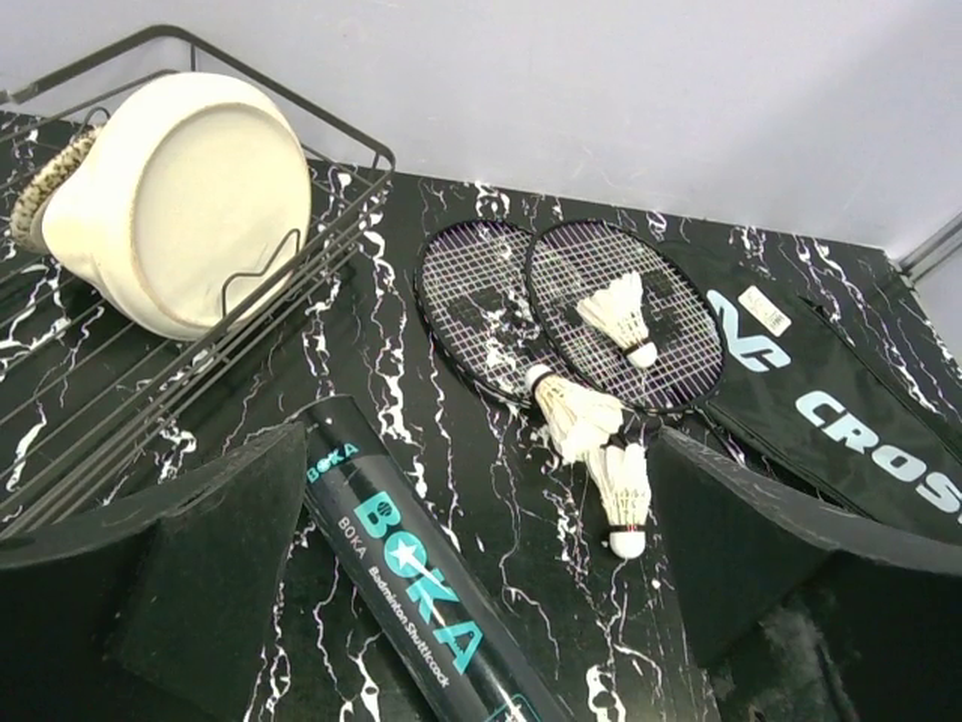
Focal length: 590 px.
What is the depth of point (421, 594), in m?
0.34
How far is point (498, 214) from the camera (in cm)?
64.9
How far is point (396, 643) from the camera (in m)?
0.35
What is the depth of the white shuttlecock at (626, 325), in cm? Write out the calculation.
True span ≈ 8.3 cm
Opposite edges: (605, 287), (649, 365)
Apparent span = √((649 − 605)² + (365 − 287)²) = 90 px
Distance = focal length × true span ÷ apparent span = 590 × 8.3 ÷ 90 = 54.4 cm
